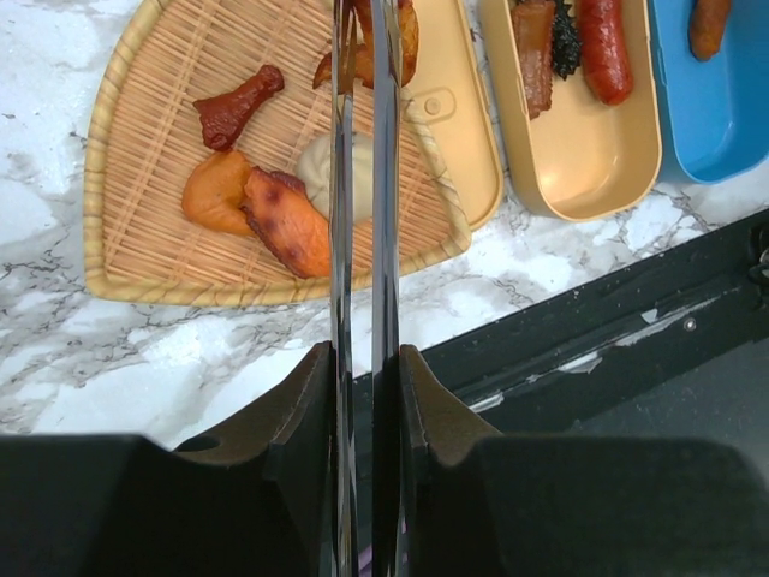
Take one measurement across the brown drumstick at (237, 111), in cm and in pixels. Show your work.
True span ≈ 5.7 cm
Endpoints: (202, 130), (284, 87)
Apparent span = √((284 - 202)² + (130 - 87)²) = 93 px
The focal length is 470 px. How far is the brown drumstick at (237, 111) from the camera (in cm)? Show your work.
Distance from the camera = focal length × true span / apparent span = 470 × 5.7 / 93 = 28.8 cm
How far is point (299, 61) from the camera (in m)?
0.291
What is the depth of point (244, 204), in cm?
29.3
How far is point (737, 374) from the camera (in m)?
0.459
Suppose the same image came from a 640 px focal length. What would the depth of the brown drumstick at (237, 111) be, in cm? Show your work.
Distance from the camera = focal length × true span / apparent span = 640 × 5.7 / 93 = 39.2 cm
